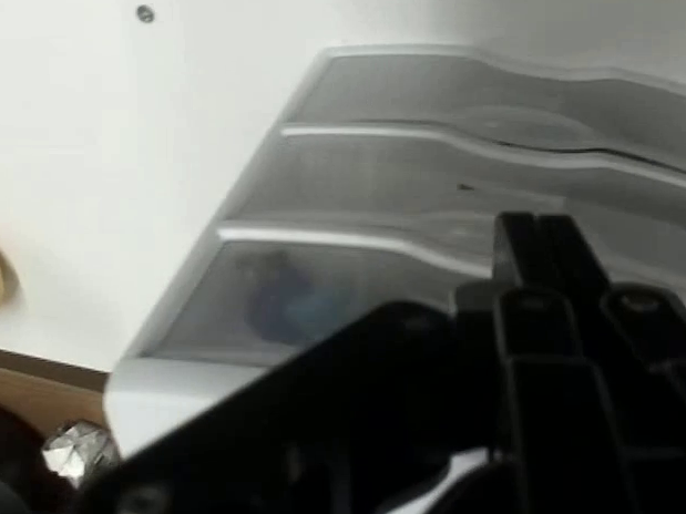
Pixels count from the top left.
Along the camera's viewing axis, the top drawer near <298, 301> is 217 mm out.
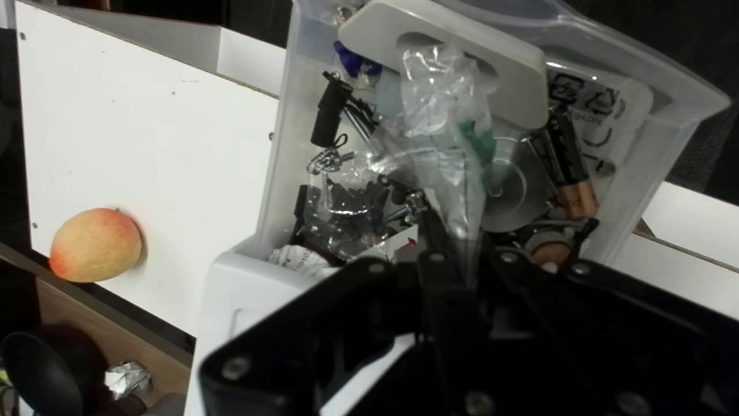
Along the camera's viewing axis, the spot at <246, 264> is 200 mm out.
